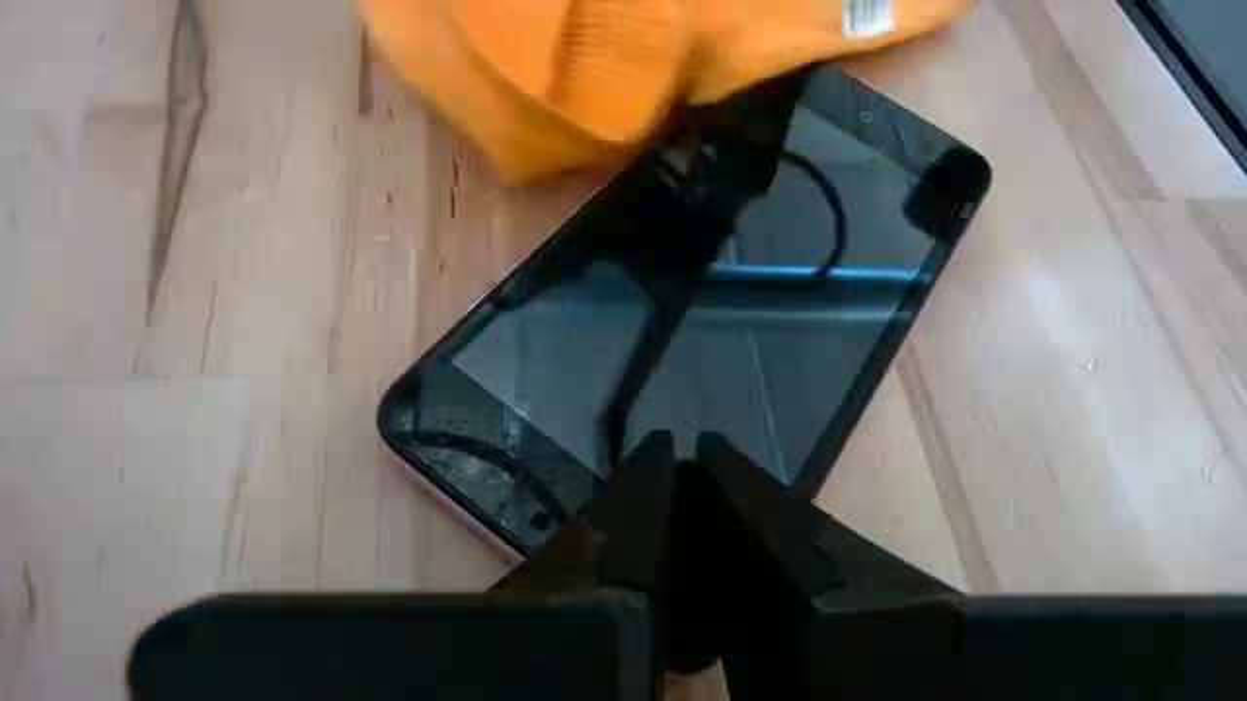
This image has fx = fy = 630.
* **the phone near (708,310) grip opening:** 7.3 centimetres
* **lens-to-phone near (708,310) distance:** 12.9 centimetres
